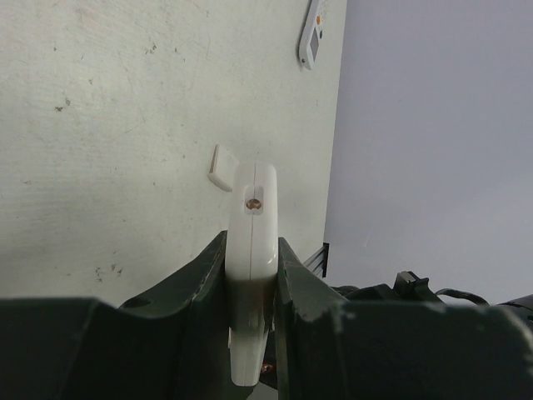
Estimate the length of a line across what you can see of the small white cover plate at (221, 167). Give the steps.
Physical size ≈ 4.0 cm
Edge pixels: (219, 187), (228, 149)
Size in pixels = √((228 - 219)² + (187 - 149)²) = 39 px
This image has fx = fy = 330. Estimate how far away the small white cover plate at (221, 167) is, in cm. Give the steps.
Depth = focal length · physical size / size in pixels = 330 · 4.0 / 39 = 33.8 cm
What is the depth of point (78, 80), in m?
0.174
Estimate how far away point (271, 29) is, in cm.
39.5
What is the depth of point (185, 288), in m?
0.085
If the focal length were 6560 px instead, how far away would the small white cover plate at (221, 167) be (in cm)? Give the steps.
Depth = focal length · physical size / size in pixels = 6560 · 4.0 / 39 = 672.8 cm
